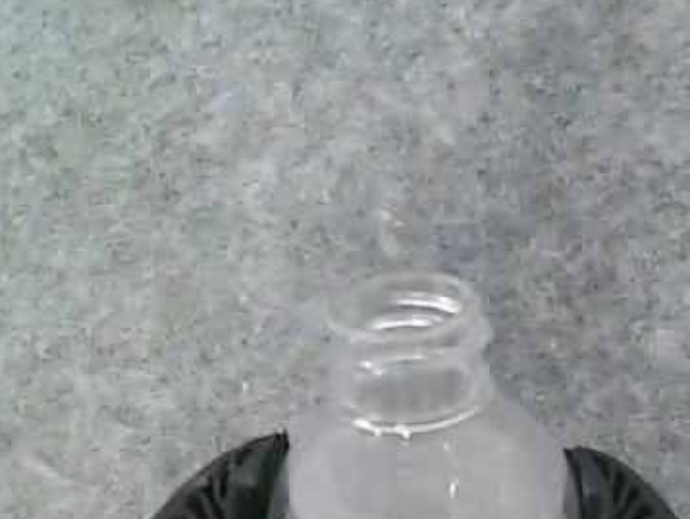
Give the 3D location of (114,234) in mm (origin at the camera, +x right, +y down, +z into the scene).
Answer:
(-59, -6, 238)

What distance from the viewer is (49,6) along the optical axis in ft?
0.885

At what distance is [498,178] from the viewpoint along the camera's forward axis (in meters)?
0.215

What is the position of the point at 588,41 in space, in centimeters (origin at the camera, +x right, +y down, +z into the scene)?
(6.2, -5.6, 22.2)

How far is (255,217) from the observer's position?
0.229m

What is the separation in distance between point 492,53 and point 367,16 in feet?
0.120

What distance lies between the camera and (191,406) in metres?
0.216

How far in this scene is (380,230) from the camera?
0.717ft

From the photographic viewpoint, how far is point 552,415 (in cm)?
19.2

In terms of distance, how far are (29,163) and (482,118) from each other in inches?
4.87

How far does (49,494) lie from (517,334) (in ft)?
0.392

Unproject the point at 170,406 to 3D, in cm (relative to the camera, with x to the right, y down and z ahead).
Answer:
(-4.2, 3.6, 21.7)

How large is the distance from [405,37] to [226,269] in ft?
0.254

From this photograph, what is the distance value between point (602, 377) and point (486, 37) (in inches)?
3.75

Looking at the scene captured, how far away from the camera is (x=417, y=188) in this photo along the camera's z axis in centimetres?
22.0

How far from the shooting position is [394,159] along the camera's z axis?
0.225m

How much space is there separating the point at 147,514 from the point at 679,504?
12.3cm

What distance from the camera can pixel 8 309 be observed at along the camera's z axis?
9.39 inches
